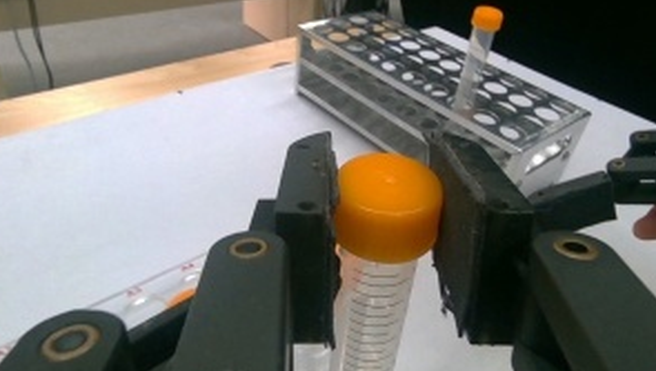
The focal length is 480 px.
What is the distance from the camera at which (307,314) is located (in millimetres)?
83

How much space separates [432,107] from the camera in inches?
14.12

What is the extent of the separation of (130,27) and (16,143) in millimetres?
2159

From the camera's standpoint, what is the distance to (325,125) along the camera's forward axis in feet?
1.481

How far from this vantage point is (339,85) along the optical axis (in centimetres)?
43.5

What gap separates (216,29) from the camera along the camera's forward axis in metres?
2.371

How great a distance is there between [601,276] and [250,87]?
1.508ft

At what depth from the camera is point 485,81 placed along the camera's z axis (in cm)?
38.9

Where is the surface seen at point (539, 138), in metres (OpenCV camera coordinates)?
(0.144, -0.032, 0.325)

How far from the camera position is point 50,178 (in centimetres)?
35.9

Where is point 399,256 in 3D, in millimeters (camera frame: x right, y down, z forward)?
(14, 14, 97)

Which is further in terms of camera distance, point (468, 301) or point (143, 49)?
point (143, 49)

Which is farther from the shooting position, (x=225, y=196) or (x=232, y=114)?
(x=232, y=114)

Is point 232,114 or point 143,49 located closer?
point 232,114

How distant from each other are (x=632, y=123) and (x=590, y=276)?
1.752 ft

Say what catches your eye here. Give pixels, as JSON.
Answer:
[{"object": "clear graduated tube", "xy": [372, 334]}]

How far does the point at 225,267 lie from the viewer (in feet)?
0.224
